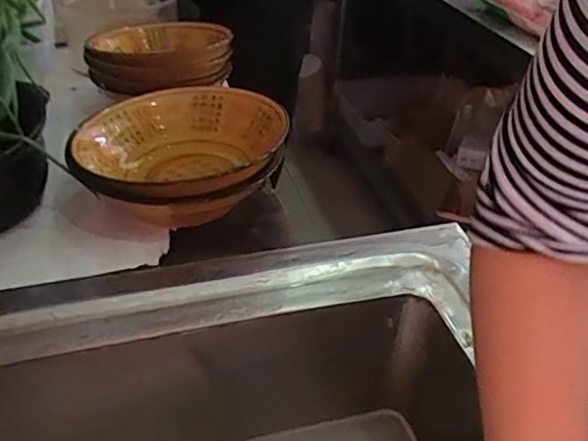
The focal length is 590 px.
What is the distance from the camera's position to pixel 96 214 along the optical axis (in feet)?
1.809

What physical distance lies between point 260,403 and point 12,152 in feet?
1.028

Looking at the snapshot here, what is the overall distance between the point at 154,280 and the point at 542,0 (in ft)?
2.830

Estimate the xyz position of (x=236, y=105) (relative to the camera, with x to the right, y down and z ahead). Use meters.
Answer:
(-0.060, -0.120, 0.612)

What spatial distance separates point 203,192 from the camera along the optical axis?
1.599 ft

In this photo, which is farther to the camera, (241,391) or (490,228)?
(241,391)

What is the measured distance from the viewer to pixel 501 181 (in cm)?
31.1

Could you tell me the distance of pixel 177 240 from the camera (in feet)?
1.759

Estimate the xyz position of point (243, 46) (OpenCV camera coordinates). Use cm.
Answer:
(-8.8, -30.2, 101.6)

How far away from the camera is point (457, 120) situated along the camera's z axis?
143.0cm

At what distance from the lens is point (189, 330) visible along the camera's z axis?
1.513 ft

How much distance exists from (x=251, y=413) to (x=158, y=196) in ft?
0.748

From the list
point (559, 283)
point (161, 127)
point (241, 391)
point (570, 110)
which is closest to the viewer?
point (570, 110)

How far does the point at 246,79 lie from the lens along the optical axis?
113.0 centimetres

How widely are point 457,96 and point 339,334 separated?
116.8 cm

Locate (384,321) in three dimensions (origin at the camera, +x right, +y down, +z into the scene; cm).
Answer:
(8.1, 9.0, 52.5)

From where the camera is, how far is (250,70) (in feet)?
3.660

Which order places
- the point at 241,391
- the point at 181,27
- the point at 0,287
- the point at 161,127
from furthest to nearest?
1. the point at 181,27
2. the point at 161,127
3. the point at 241,391
4. the point at 0,287

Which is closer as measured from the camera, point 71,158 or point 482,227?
point 482,227

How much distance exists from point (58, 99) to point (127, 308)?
358 millimetres

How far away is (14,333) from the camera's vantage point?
450mm

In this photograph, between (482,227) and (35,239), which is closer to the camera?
(482,227)

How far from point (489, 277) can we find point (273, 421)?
316 mm
